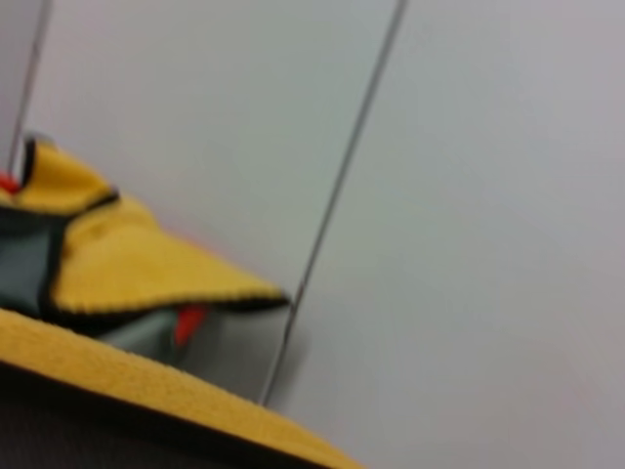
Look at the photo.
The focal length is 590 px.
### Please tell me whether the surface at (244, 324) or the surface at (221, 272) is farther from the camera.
the surface at (244, 324)

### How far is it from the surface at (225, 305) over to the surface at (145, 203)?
7.9 inches

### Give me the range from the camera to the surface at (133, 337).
12.3 inches

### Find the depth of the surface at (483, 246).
14.2 inches

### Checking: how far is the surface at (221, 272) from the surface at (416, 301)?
5.1 inches

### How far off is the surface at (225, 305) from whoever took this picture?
14.5 inches

